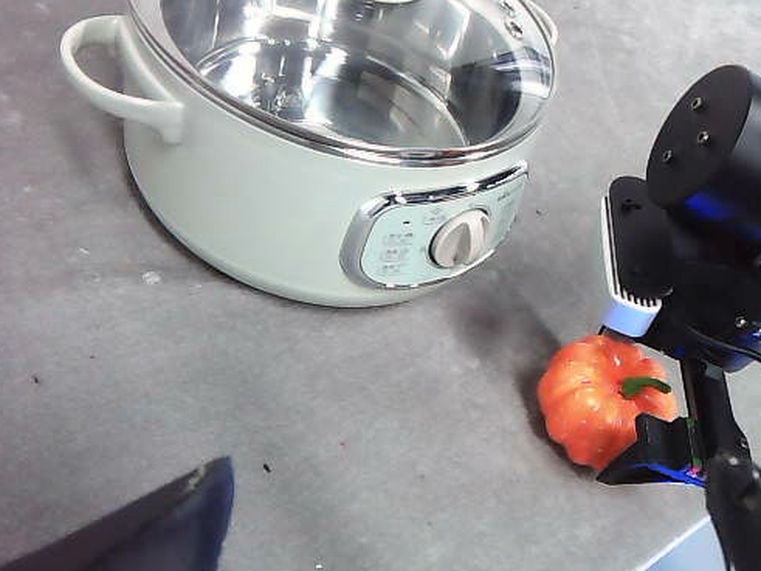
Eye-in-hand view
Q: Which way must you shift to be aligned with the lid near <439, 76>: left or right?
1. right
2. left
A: 2
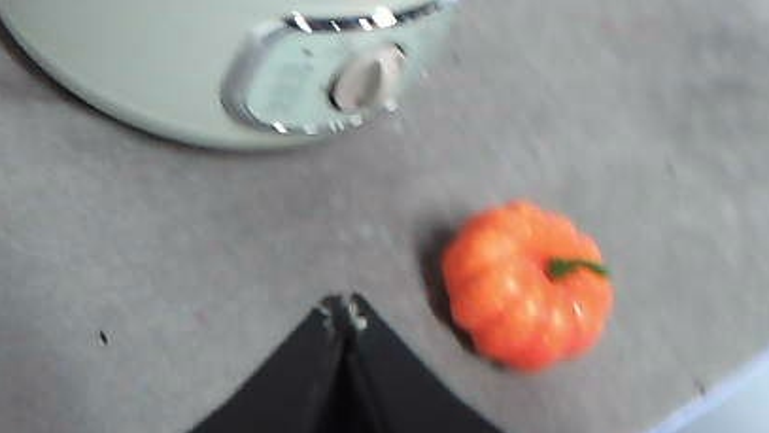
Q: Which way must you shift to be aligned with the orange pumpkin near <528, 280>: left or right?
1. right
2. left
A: 1
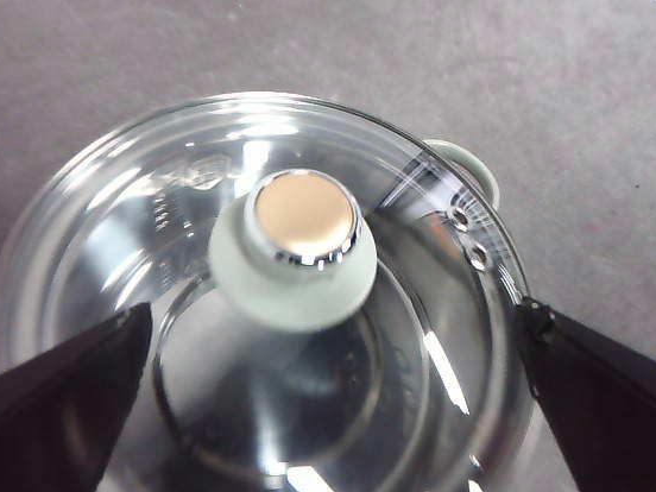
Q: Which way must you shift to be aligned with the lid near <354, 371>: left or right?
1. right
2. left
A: 1
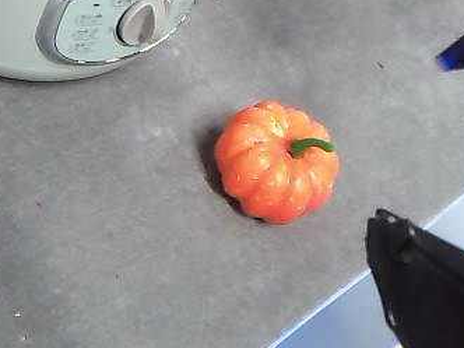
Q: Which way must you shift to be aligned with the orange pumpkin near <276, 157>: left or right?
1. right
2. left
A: 1
